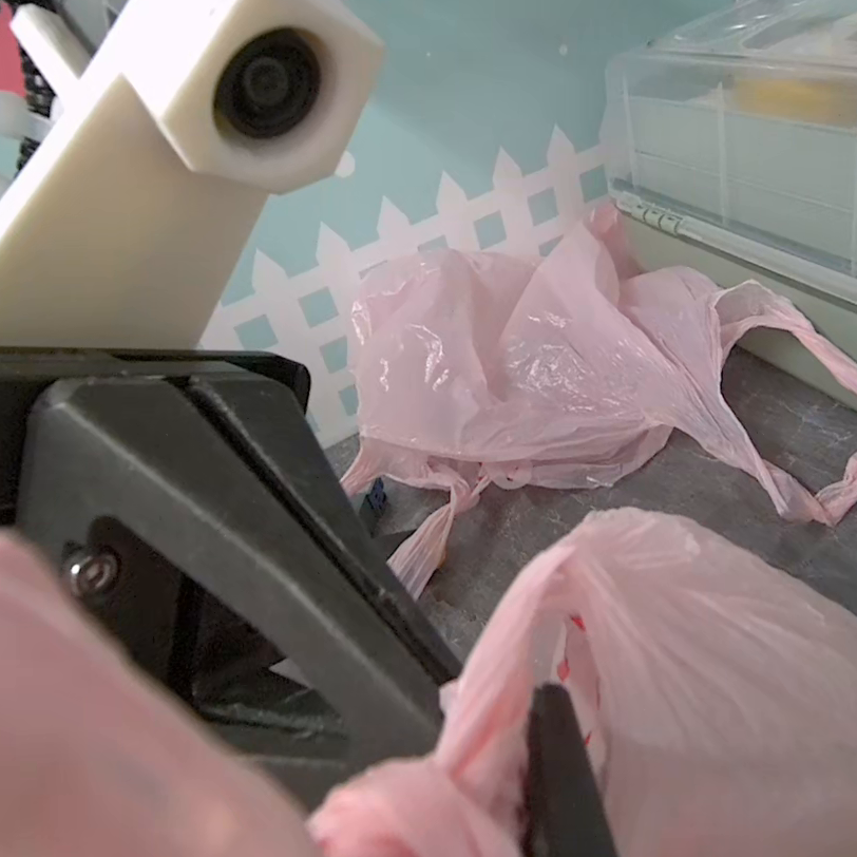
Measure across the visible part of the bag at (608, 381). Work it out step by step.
Actual span: about 32.2 cm
Opposite edges: (359, 424), (832, 344)
Span in the image = sqrt((832 - 359)^2 + (424 - 344)^2) = 480 px
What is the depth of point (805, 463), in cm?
46.6
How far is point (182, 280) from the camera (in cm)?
14.3
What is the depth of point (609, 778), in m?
0.106
